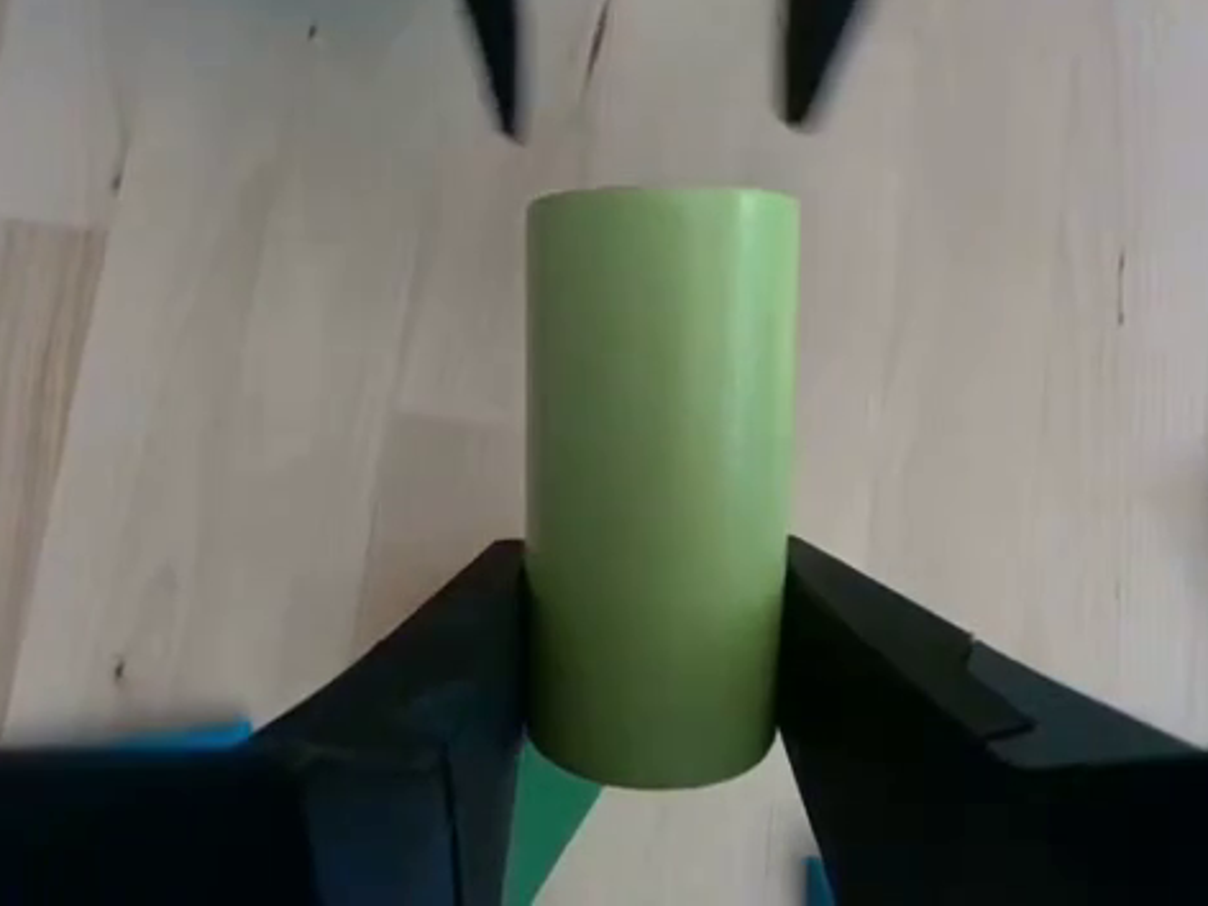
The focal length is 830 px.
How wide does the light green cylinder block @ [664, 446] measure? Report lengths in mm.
That'd be about 28 millimeters.
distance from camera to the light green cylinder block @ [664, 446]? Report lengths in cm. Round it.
Somewhere near 8 centimeters.
